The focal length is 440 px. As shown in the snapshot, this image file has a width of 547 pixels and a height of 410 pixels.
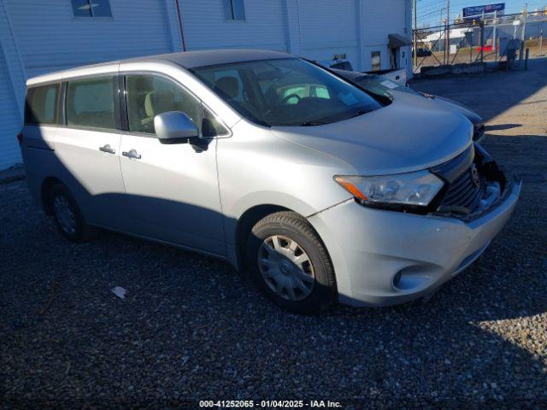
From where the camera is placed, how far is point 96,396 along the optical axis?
2.58 metres

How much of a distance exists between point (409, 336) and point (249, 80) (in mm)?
2257

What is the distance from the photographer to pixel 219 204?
10.3 feet

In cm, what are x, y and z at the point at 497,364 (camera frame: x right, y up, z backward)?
(126, -90, -248)

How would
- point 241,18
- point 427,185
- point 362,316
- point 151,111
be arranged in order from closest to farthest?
point 427,185 → point 362,316 → point 151,111 → point 241,18

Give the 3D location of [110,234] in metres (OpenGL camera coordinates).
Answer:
(-1.89, -0.34, -5.12)

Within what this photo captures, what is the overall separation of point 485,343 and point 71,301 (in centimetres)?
316

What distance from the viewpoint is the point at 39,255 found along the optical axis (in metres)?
4.76

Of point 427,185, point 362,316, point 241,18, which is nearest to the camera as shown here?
point 427,185

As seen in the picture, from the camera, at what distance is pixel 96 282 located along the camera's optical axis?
4.00 m

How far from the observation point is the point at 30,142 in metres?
4.81

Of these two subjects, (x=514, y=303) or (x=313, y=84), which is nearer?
(x=514, y=303)

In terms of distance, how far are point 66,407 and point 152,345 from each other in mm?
626

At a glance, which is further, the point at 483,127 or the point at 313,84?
the point at 483,127

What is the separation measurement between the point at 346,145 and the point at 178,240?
1.66 meters

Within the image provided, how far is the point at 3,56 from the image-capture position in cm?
962

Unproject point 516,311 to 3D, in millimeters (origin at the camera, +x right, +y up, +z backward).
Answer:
(1608, -704, -2912)

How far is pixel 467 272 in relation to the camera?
11.1ft

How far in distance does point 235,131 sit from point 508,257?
2433 mm

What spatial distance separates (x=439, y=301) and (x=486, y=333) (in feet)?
1.33

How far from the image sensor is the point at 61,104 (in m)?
4.45

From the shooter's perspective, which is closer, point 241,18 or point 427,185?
point 427,185

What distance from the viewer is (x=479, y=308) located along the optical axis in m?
2.96
